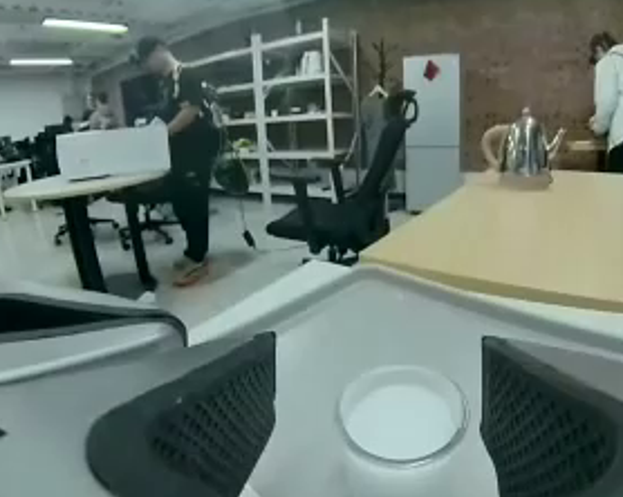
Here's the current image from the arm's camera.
farther object (the cup seen at (402, 451) | the dish seen at (335, 310)): The dish.
excess range of pixel (209, 115) relative to pixel (440, 209): 1.2 metres.
further back: pixel (252, 287) or pixel (433, 372): Pixel (252, 287).
pixel (113, 238) observed depth: 3.4 metres.
pixel (527, 72) vs pixel (305, 5) nearer camera: Pixel (527, 72).
